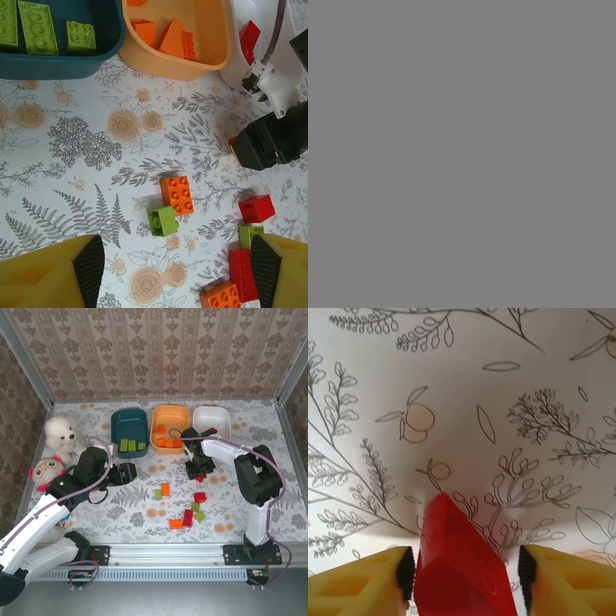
Does the green brick at column 162, row 220 sit on the left-hand side of the gripper in this picture? Write 1 for yes and 0 for no.
Answer:
1
Want to know: the orange brick at column 178, row 194 or the red brick at column 256, row 208, nearer the gripper tips?
Answer:
the orange brick
Along the direction of approach, how far does the green brick at column 162, row 220 lie ahead of the tips in m?
Answer:
about 0.152 m
